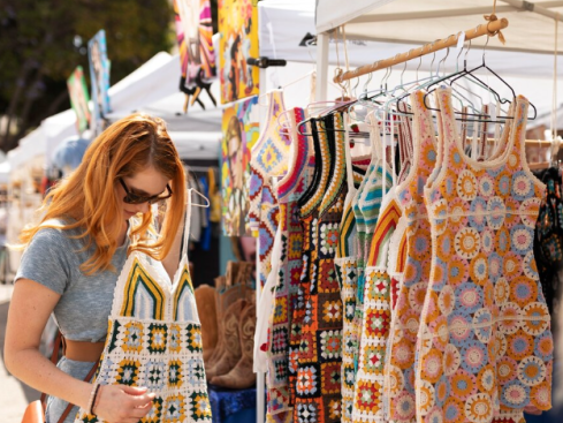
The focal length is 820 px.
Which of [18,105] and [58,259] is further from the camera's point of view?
[18,105]

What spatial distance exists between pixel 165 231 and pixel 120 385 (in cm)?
49

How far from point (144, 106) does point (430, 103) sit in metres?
4.84

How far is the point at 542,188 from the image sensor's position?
8.24ft

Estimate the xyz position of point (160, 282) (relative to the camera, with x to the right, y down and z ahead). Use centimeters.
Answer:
(-32, 19, 221)

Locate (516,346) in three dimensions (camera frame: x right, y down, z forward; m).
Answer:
(0.73, 0.42, 2.51)

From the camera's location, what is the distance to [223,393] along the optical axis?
3914 mm

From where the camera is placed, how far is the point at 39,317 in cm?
215

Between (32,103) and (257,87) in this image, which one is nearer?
(257,87)

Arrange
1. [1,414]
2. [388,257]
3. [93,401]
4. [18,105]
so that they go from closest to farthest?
[93,401] → [388,257] → [1,414] → [18,105]

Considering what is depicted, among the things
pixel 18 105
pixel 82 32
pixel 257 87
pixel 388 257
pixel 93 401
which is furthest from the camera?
pixel 18 105

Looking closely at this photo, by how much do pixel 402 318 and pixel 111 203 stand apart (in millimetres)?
877

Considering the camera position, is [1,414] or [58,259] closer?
[58,259]

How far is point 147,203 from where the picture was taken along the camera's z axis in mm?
2332

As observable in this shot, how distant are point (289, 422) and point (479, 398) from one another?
0.89 metres

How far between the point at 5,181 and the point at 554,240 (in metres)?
20.3

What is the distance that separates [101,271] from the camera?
2.24 metres

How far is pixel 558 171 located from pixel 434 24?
1.44 meters

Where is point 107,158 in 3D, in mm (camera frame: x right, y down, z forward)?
(-469, -143, 2262)

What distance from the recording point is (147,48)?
23.8 metres

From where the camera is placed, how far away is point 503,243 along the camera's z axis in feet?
8.14

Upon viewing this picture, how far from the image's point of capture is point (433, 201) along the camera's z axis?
2.33 m

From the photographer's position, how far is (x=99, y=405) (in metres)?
2.07
